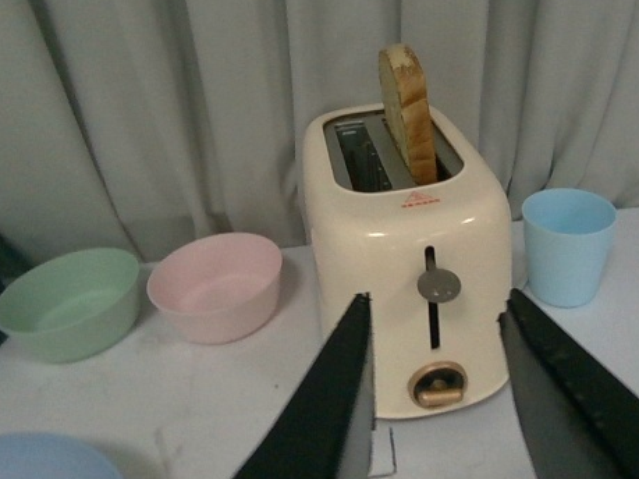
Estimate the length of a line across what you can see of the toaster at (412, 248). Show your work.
True size ≈ 18.2 cm
Endpoints: (397, 151), (438, 411)
Apparent size = √((438 - 397)² + (411 - 151)²) = 263 px
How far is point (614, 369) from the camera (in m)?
0.417
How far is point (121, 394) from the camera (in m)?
0.433
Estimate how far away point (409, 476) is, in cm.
34.8
